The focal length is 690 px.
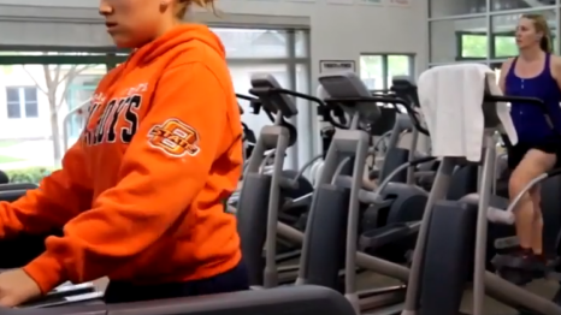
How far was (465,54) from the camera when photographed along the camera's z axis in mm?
10727

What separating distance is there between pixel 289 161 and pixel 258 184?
222 inches

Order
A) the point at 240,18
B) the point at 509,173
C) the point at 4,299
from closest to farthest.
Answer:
the point at 4,299, the point at 509,173, the point at 240,18

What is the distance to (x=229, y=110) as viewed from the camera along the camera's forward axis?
127 centimetres

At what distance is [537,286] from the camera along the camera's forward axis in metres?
4.63

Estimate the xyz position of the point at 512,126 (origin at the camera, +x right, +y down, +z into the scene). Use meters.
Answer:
(1.12, -0.15, 3.35)

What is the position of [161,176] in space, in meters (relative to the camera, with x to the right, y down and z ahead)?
(-0.19, 0.03, 1.10)

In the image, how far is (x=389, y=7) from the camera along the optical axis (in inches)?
419

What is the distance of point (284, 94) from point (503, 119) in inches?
59.9

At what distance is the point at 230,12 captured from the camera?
9.03 meters

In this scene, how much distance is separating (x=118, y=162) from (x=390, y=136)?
15.3 ft

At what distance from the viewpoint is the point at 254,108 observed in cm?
474

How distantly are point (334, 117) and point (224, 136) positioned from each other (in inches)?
150

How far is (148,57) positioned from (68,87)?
295 inches

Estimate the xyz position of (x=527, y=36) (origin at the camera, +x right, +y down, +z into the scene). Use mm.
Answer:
(1433, -701, 4008)

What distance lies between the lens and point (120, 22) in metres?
1.33

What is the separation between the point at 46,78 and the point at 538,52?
19.8 feet

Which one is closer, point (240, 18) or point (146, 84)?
point (146, 84)

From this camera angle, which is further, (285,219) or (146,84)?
(285,219)

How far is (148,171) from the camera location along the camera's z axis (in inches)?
43.2

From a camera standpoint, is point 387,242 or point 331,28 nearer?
point 387,242

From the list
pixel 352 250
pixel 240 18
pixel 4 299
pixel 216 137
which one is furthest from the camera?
pixel 240 18

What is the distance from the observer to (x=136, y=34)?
4.43 feet
